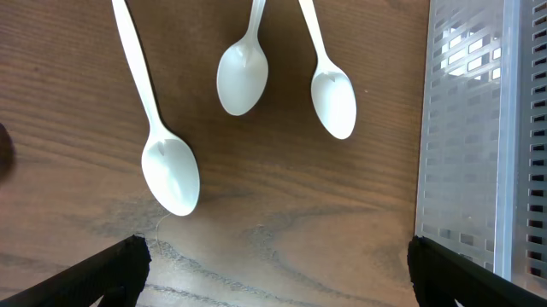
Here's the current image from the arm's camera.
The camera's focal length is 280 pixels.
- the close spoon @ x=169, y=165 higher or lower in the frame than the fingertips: higher
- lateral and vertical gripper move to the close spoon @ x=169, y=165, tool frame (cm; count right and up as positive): (-7.5, -2.3)
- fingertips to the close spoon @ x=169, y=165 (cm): 13.0
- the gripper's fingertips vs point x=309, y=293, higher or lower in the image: higher
